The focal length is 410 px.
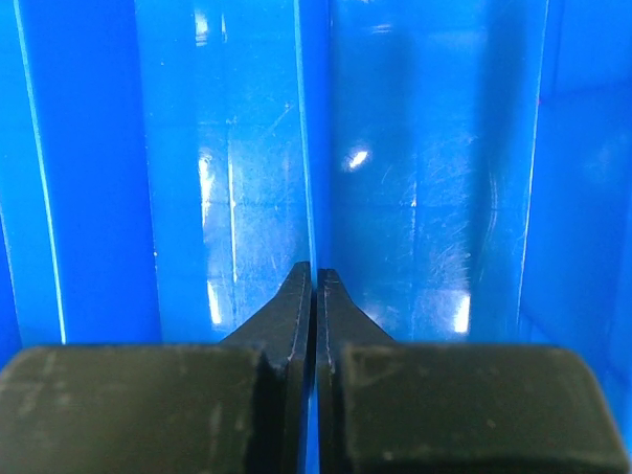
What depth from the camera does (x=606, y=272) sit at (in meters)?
0.109

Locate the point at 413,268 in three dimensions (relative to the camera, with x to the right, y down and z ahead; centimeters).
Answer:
(4.1, 1.3, 17.1)

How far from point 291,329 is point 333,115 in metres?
0.102

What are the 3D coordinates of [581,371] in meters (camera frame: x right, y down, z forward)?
(0.021, 0.011, 0.032)

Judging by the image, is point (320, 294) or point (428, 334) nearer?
point (320, 294)

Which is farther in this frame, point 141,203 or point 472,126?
point 141,203

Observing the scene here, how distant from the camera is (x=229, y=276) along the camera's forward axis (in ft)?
0.611

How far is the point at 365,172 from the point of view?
6.57 inches

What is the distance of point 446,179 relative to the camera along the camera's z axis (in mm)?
162

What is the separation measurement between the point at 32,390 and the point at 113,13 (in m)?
0.175

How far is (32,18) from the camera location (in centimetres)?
13.9

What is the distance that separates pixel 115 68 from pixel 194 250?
0.268 feet

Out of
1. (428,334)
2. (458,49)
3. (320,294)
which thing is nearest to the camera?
(320,294)

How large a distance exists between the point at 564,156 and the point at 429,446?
134 mm

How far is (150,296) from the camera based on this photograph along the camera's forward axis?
0.620ft

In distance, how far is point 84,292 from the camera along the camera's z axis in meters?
0.150

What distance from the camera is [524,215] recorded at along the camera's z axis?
15.9 centimetres

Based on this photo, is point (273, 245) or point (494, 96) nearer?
point (494, 96)

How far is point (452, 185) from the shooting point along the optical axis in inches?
6.38

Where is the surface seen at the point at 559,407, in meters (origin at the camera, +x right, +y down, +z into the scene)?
(0.019, 0.013, 0.031)

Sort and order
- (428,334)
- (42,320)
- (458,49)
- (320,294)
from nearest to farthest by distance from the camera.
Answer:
(320,294) → (458,49) → (428,334) → (42,320)

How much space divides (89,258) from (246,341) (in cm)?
10.1

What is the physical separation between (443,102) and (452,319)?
0.294 ft
